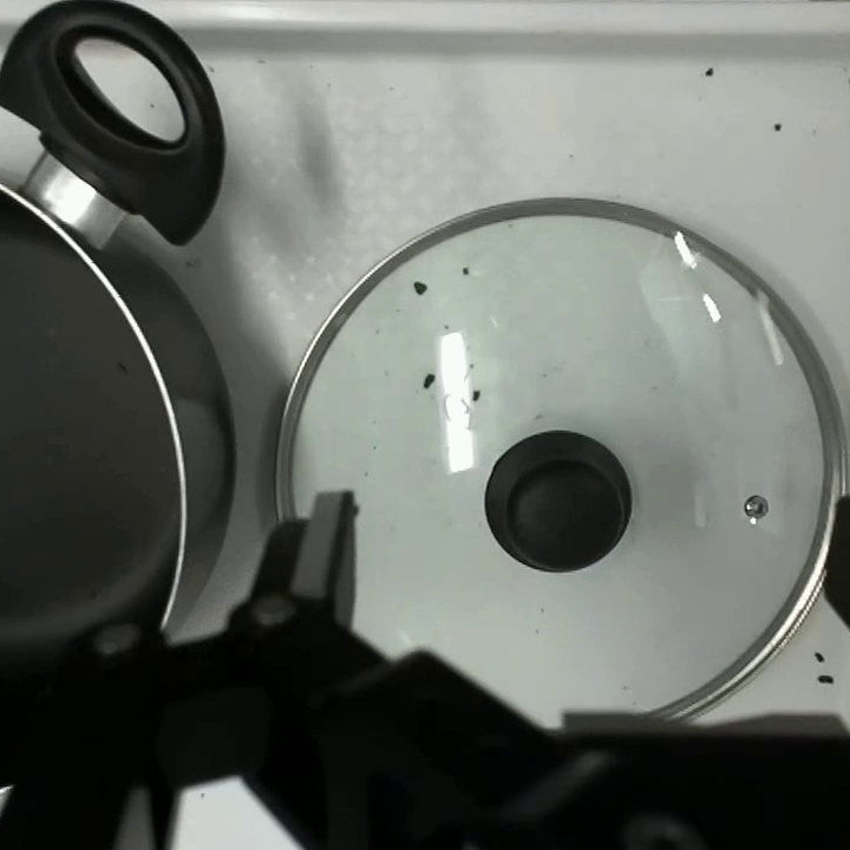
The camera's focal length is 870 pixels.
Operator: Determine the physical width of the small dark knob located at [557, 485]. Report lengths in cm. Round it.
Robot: 6 cm.
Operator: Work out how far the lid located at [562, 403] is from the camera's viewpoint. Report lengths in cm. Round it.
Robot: 38 cm.
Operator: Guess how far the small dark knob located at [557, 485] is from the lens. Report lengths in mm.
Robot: 329 mm.
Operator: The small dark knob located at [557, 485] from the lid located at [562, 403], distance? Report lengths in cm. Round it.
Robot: 6 cm.
